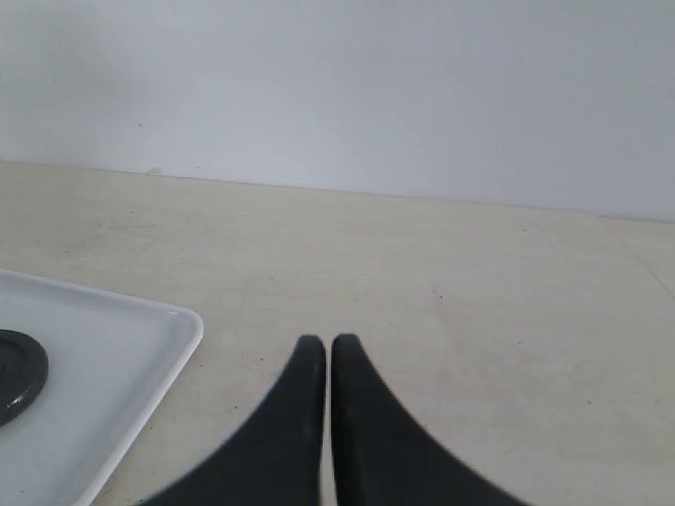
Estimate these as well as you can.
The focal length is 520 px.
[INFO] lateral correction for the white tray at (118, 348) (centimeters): 15.6 to the left
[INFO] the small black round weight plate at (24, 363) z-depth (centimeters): 34.4
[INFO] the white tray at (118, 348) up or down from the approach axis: down
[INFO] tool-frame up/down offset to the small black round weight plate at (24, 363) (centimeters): 12.9 down
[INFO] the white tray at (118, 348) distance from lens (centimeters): 38.5
